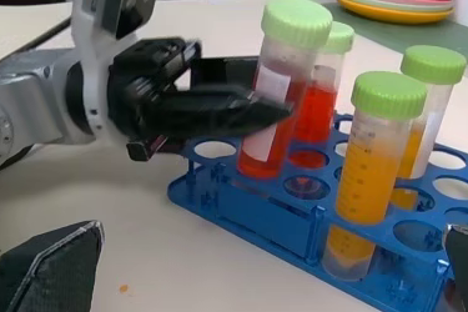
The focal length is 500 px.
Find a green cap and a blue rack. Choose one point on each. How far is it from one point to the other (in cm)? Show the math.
Green cap: pixel (439, 65), depth ≈ 26.1 cm
Blue rack: pixel (283, 215), depth ≈ 28.4 cm
Difference across the image ≈ 11.3 cm
Depth difference = 28.4 - 26.1 = 2.3 cm
Straight-line distance = √(difference across the image² + depth difference²) = √(11.3² + 2.3²) = 11.5 cm
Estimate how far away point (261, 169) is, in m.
0.290
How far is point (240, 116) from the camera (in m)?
0.265
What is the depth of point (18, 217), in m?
0.316
